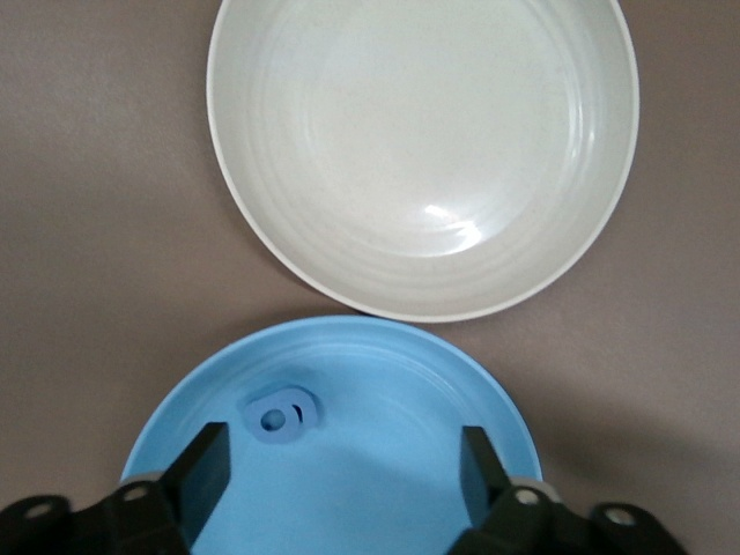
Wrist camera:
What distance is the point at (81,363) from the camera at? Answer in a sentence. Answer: The camera is 21.1 cm from the point at (81,363).
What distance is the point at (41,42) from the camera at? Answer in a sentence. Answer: The camera is 20.2 cm from the point at (41,42).
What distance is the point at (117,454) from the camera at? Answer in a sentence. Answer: The camera is 21.5 cm from the point at (117,454).
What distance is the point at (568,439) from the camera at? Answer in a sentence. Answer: The camera is 24.3 cm from the point at (568,439).
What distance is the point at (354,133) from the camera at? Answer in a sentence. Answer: The camera is 21.5 cm from the point at (354,133).
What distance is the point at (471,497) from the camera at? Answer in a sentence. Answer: The camera is 13.6 cm from the point at (471,497).
